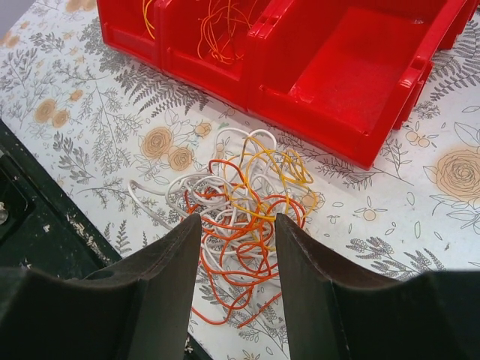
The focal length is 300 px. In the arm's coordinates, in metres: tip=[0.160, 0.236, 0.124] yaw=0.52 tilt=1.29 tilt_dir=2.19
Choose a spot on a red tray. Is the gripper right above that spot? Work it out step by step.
Red tray: at (334, 71)
Where the gripper would land: (282, 255)
Error right in the image ≈ 0.062 m
Error up in the image ≈ 0.173 m
Image right, in the arm's axes = (cos(yaw), sin(yaw)) = (cos(0.52), sin(0.52)) = (0.868, 0.497)
Image up, in the arm's axes = (-sin(yaw), cos(yaw)) = (-0.497, 0.868)
Move = error right · image right + error up · image up = 0.062 · (0.868, 0.497) + 0.173 · (-0.497, 0.868) = (-0.032, 0.181) m
Target = tip + move = (0.160, 0.236) + (-0.032, 0.181) = (0.128, 0.417) m
Length of the move = √((-0.032)² + 0.181²) = 0.184 m
Lined up (within 0.02 m)? 0.184 ≥ 0.02, so no
